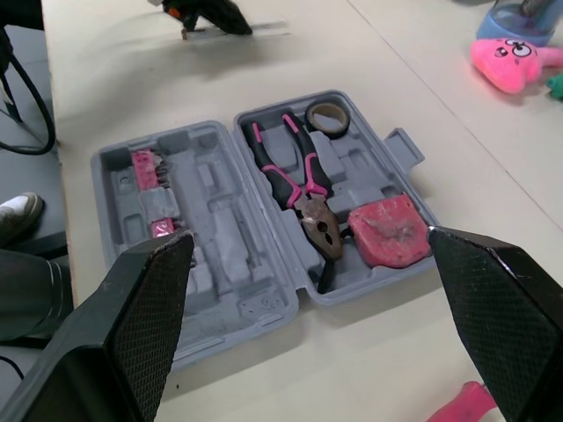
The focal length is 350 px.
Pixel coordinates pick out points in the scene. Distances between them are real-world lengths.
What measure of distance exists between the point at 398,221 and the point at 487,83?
0.822 feet

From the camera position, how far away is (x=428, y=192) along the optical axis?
309 mm

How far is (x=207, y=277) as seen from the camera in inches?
9.84

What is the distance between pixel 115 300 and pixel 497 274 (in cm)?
7.5

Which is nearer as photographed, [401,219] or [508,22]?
[401,219]

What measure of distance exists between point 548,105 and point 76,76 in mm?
534

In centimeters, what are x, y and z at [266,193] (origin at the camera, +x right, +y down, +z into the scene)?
(-1.3, -1.6, 28.7)

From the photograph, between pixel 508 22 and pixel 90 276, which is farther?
pixel 508 22

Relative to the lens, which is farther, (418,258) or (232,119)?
(232,119)

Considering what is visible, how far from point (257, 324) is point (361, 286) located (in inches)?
3.05

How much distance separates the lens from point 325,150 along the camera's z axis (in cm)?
31.7

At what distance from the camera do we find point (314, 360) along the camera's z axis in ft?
0.774

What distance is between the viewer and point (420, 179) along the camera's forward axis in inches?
12.47

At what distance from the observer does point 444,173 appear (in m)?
0.322

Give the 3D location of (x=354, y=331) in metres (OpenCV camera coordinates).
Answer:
(0.051, 0.083, 0.245)

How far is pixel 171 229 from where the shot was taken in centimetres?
27.0

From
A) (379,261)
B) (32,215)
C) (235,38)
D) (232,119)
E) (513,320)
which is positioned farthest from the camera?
(32,215)

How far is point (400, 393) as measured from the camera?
0.742 feet

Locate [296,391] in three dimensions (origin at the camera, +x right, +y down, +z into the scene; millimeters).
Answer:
(9, 117, 226)

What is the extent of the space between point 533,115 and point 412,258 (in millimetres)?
256

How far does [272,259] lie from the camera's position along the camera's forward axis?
0.838 ft

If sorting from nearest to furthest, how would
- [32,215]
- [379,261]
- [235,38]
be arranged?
1. [379,261]
2. [235,38]
3. [32,215]

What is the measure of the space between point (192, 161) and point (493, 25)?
39.8 cm
